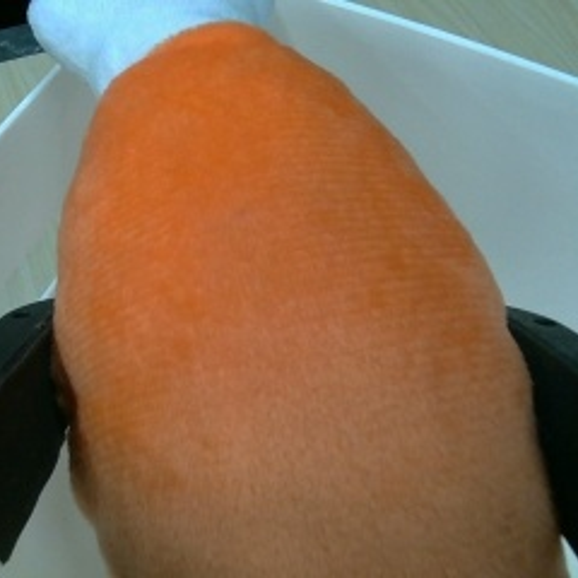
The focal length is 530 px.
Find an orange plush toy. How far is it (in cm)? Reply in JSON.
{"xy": [278, 326], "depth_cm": 6.3}
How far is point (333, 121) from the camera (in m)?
0.075
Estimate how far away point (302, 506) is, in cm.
5.8
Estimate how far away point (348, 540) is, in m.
0.057
